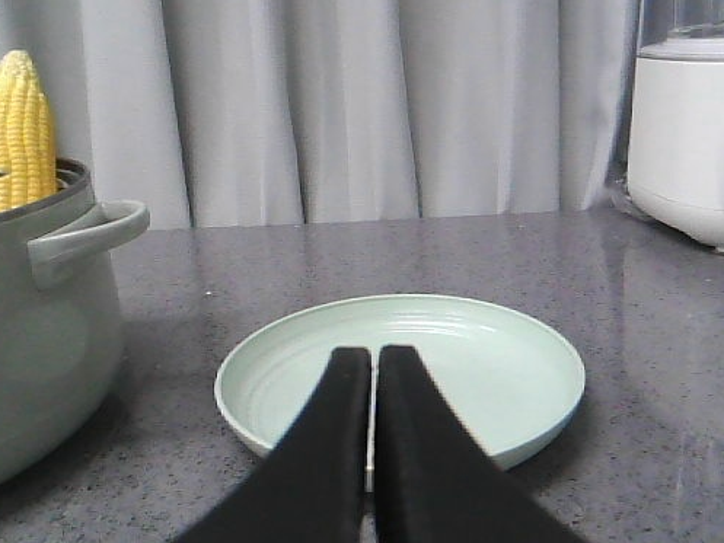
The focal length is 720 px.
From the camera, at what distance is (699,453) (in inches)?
14.03

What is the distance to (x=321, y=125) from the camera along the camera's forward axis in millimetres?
774

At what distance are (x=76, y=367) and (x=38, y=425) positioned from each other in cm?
3.2

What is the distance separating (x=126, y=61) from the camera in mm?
731

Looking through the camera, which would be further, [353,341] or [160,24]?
[160,24]

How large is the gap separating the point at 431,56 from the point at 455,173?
0.128 metres

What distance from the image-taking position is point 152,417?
419mm

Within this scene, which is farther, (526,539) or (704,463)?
(704,463)

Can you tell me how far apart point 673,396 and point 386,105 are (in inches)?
17.23

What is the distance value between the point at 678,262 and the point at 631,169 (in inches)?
5.16

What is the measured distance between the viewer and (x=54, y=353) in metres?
0.350

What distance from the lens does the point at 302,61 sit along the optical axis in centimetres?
74.7

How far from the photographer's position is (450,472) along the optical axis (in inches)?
3.25

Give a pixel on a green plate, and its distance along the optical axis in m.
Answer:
(493, 364), 0.429 m

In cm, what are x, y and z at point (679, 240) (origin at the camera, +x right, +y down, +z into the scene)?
(28.9, -2.8, 66.2)

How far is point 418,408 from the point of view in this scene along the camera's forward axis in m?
0.097

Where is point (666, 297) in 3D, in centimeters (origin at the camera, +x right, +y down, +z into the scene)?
(22.5, 1.9, 53.9)
